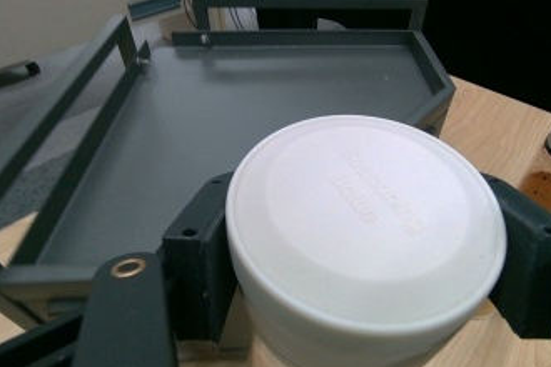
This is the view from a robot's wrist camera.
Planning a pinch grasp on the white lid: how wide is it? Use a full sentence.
The white lid is roughly 0.049 m across.

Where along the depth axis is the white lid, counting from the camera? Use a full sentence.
From the look of it, the white lid is 0.062 m from the camera.

